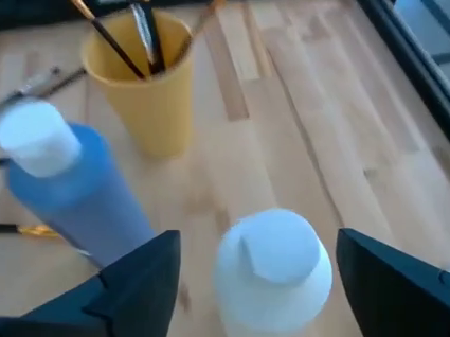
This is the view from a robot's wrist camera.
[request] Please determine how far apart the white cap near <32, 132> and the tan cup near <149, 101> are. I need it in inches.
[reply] 4.8 inches.
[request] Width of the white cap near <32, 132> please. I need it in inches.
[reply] 1.0 inches.
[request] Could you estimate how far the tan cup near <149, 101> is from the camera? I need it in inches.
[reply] 10.0 inches.
